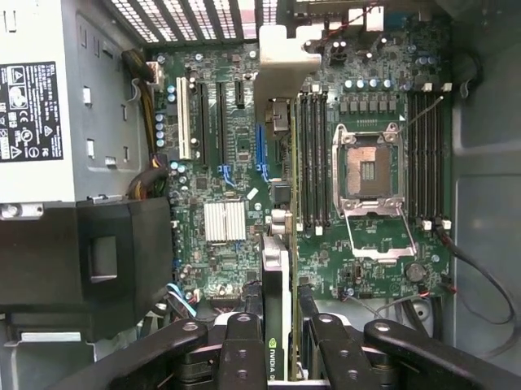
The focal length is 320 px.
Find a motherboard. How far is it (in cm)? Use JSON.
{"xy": [369, 115], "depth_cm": 34.6}
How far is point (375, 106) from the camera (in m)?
0.34
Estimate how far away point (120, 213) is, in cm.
23.9
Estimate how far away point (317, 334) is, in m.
0.10
